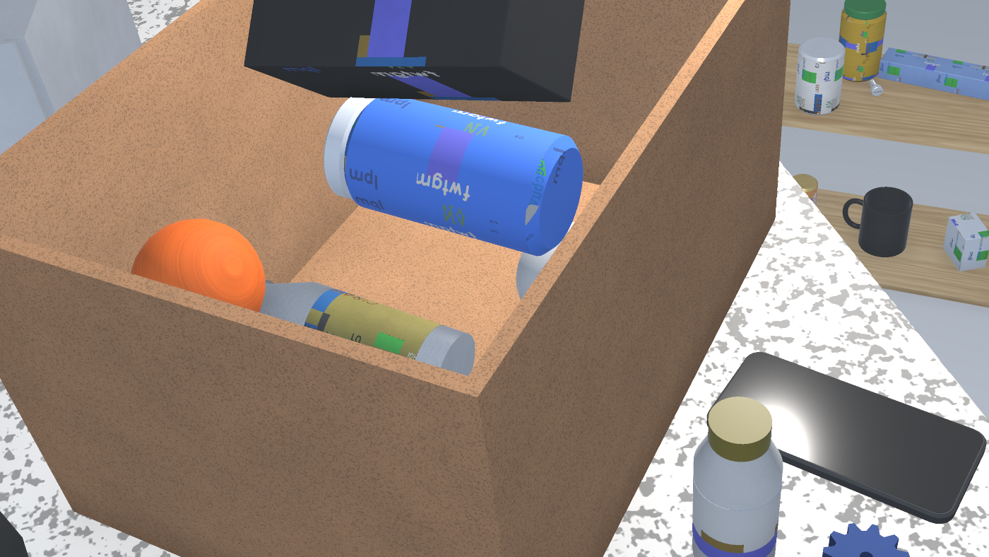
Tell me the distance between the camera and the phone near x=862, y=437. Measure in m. 0.664 m
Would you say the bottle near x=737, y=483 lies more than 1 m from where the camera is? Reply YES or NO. NO
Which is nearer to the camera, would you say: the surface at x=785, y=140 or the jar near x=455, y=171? the jar near x=455, y=171
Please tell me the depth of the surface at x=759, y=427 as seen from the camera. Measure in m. 0.555 m
